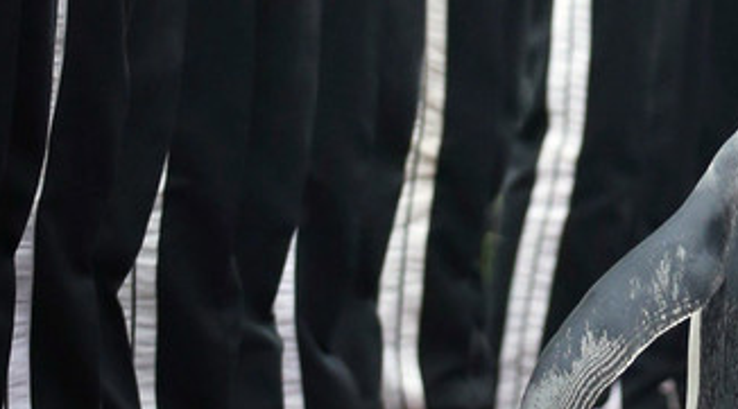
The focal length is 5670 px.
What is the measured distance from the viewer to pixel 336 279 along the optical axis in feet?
27.2

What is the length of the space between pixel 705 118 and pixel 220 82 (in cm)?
373

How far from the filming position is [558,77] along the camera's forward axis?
31.9 feet

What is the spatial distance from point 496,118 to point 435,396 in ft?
1.52

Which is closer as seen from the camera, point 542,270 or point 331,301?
point 331,301

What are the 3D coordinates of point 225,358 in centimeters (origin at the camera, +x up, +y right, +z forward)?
(-20, -19, 746)

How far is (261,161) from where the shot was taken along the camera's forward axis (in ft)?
25.4

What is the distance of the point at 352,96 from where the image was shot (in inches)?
324

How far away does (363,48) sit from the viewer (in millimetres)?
8205

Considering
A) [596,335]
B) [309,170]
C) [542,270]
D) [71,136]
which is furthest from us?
[542,270]

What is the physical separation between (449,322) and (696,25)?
6.50ft

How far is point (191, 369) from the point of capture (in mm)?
7401

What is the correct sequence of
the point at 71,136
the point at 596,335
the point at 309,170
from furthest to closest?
the point at 309,170, the point at 71,136, the point at 596,335

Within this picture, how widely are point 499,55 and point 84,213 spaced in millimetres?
2431

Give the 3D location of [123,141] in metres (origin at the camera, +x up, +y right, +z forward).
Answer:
(0.08, -0.30, 6.96)

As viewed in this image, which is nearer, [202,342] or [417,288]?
[202,342]

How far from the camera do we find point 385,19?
27.6ft

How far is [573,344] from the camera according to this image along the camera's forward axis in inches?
223

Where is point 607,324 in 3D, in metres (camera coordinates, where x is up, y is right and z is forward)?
(-0.12, 0.24, 5.65)

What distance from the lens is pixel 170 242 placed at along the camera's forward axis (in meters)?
7.41

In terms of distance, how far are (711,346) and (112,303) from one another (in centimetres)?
133

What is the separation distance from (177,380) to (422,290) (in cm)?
166
